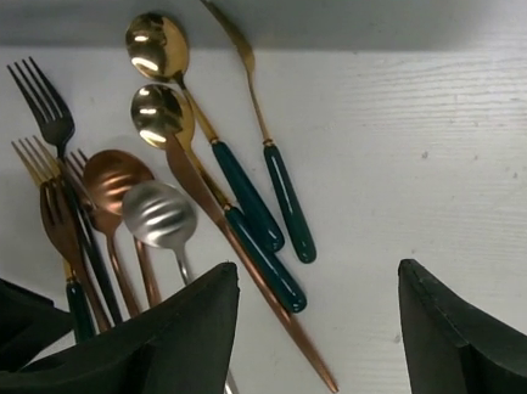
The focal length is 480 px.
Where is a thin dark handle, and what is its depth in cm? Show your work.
Pixel: (296, 223)
Edge pixels: (267, 144), (310, 262)
Apparent size = √((310 − 267)² + (262 − 144)²) = 126 px
Actual size ≈ 8.4 cm
Distance from the camera = focal length × actual size ÷ apparent size = 480 × 8.4 ÷ 126 = 32.0 cm
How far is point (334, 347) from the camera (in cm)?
33.0
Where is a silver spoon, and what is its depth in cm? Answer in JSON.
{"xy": [160, 218], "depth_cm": 32.6}
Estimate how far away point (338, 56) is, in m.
0.320
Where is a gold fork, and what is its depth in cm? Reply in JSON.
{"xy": [41, 165], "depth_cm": 35.0}
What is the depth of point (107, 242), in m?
0.346
